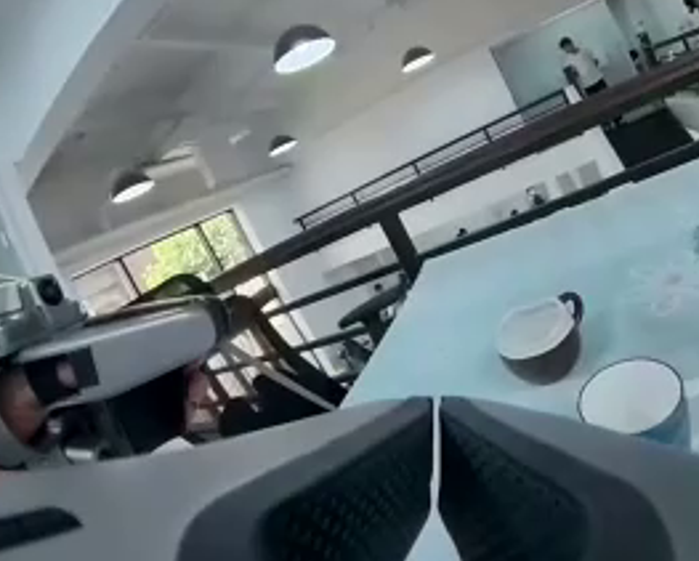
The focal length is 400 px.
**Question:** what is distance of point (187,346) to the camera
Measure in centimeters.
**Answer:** 20.7 cm

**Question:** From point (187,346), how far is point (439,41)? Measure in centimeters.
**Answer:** 617.6 cm

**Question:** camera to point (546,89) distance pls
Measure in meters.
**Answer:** 5.148 m

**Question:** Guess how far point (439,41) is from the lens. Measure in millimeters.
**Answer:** 5097 mm

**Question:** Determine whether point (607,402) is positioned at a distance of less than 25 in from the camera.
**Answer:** Yes

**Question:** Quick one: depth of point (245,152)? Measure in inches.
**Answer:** 227.7 in

